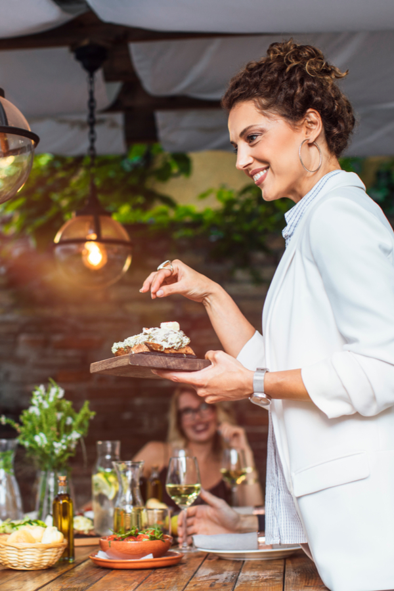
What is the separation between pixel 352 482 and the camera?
0.93 m

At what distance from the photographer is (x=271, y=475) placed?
1.14 metres

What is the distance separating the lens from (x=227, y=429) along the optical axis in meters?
2.72

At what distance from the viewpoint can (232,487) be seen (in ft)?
7.23

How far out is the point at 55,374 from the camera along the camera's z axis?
3428mm

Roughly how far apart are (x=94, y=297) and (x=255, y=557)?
2.30m

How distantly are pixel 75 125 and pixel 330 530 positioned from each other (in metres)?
2.35

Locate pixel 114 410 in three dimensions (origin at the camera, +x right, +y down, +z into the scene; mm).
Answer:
(-475, 664, 3363)

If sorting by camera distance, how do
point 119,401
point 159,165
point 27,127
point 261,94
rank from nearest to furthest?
point 261,94
point 27,127
point 119,401
point 159,165

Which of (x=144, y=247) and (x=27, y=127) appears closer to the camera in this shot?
(x=27, y=127)

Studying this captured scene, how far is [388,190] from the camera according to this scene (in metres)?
3.65

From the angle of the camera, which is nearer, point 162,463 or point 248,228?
point 162,463

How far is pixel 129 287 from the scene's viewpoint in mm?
3457

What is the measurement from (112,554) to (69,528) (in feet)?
0.57

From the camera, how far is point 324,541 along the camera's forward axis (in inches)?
37.2

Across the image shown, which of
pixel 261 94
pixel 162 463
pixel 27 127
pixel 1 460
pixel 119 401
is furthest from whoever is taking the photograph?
pixel 119 401

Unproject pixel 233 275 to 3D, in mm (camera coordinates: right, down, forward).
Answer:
(216, -119, 3459)

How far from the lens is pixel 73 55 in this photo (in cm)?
231

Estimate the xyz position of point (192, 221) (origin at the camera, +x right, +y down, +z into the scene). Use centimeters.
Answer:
(-3, -45, 357)

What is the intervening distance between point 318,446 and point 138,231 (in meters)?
2.67

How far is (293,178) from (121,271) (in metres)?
1.26

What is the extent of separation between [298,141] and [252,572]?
90 cm
